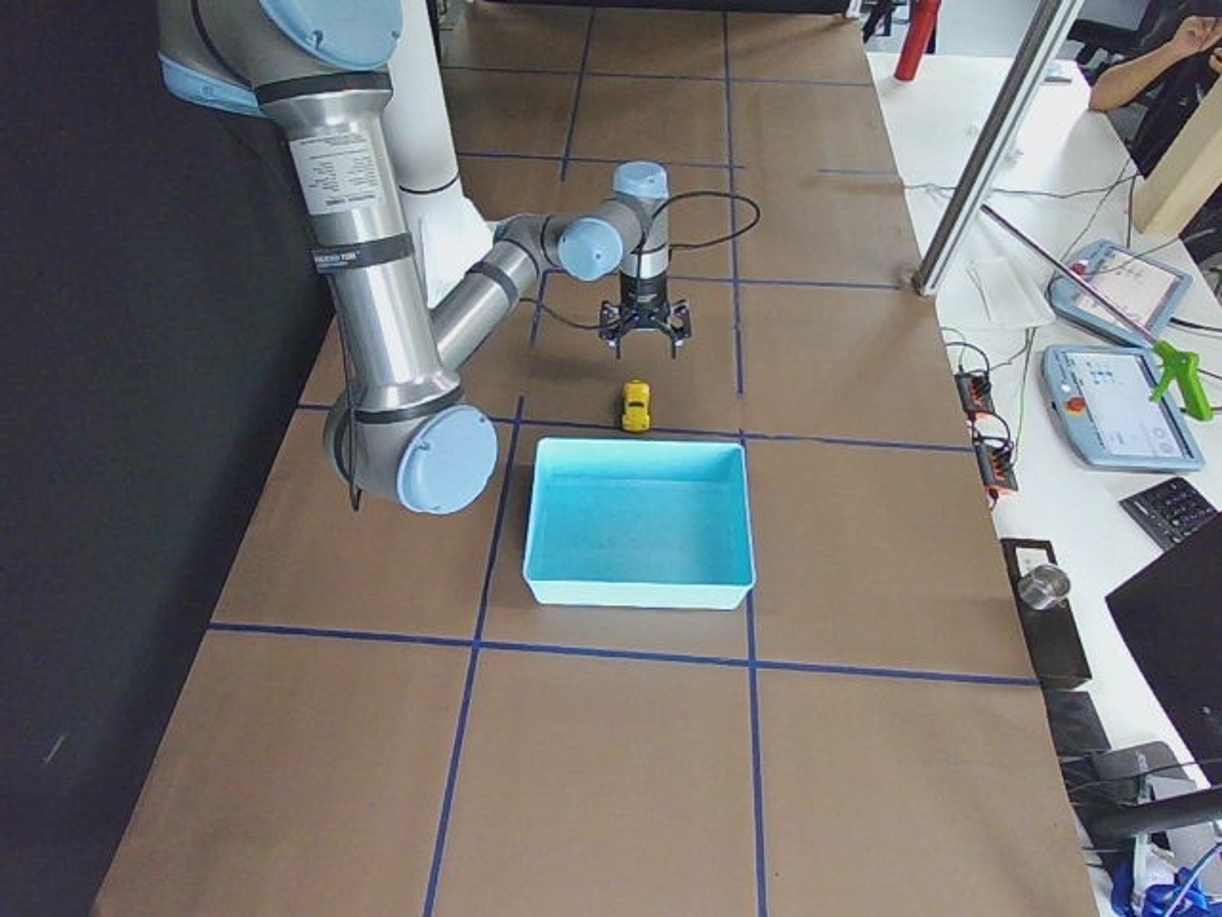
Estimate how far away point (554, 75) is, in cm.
195.1
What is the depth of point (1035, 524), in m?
1.256
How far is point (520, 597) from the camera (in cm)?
106.6
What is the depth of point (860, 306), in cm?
142.6
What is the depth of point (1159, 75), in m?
1.875
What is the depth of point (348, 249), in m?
0.641
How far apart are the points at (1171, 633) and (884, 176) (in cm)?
116.4
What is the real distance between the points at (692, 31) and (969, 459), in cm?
157.2
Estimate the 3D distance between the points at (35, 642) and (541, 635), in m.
0.609
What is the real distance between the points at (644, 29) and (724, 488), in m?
1.595
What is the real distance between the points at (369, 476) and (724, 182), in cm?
123.6
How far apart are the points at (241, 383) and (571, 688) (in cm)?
80.6
